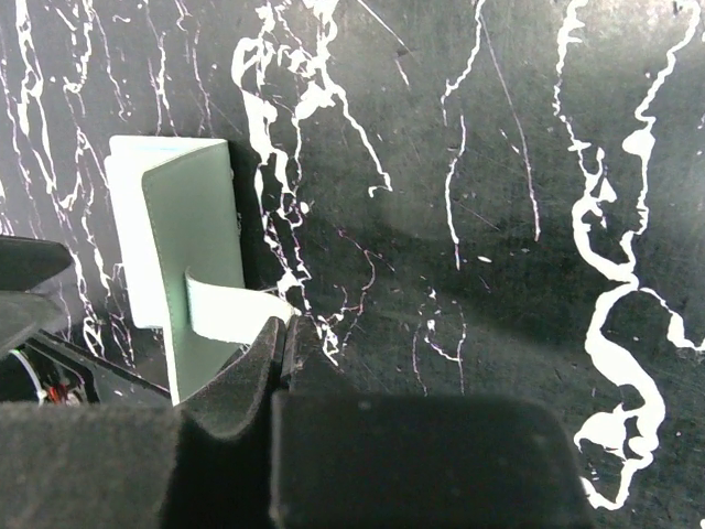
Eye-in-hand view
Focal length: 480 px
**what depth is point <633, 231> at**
14.8 cm

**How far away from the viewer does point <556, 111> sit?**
14.8 cm

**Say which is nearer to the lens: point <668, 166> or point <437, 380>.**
Point <668, 166>

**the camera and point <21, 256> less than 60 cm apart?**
Yes

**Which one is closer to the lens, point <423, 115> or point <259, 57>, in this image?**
Point <423, 115>

